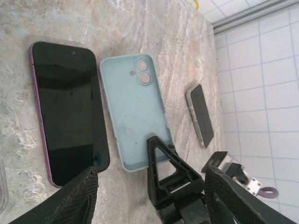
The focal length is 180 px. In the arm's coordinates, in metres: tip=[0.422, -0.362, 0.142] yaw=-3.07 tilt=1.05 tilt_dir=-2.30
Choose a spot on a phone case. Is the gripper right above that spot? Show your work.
Phone case: pixel (135, 107)
Where the gripper would land: (48, 162)
Error right in the picture ≈ 0.098 m
Error up in the picture ≈ 0.065 m
Picture right, in the arm's axes = (cos(yaw), sin(yaw)) = (cos(-3.07), sin(-3.07)) = (-0.997, -0.072)
Picture up, in the arm's axes = (-sin(yaw), cos(yaw)) = (0.072, -0.997)
Move = error right × picture right + error up × picture up = 0.098 × (-0.997, -0.072) + 0.065 × (0.072, -0.997) = (-0.093, -0.072) m
Target = tip + move = (0.422, -0.362) + (-0.093, -0.072) = (0.329, -0.434) m
Distance to move = √((-0.093)² + (-0.072)²) = 0.118 m
Lined up (within 0.02 m)? 0.118 ≥ 0.02, so no
